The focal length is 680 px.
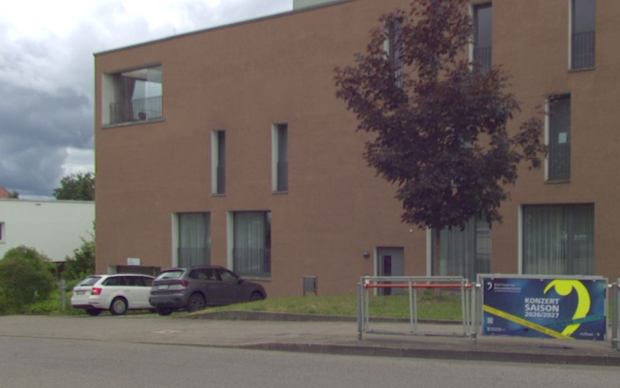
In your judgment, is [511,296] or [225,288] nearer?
[511,296]

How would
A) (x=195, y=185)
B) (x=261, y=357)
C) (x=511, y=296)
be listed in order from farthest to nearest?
(x=195, y=185) → (x=261, y=357) → (x=511, y=296)

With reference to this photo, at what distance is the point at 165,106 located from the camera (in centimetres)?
2958

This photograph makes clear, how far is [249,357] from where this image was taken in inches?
450

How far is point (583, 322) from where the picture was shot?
9801 mm

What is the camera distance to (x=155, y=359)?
1181 centimetres

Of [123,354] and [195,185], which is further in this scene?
[195,185]

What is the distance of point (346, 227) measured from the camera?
2418 cm

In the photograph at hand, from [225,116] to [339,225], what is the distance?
6.90 m

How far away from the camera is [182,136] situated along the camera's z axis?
28.9 m

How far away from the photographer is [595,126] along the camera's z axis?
64.1 feet

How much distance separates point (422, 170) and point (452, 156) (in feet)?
6.01

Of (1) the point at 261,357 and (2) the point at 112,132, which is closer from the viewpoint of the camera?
(1) the point at 261,357

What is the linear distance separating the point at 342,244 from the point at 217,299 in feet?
16.7

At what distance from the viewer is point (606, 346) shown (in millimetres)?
10208

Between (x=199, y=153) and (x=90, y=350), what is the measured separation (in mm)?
15276

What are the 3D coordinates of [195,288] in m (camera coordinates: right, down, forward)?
(-3.55, 2.84, 21.07)

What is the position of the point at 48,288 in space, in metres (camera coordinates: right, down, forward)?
(-11.62, 4.11, 30.55)

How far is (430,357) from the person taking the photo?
33.8 ft

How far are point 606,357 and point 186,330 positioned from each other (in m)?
10.4

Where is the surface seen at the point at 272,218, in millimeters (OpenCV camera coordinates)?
(-1608, 1040, 29464)

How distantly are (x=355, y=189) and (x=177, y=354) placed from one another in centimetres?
1267

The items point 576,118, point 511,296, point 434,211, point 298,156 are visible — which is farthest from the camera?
point 298,156
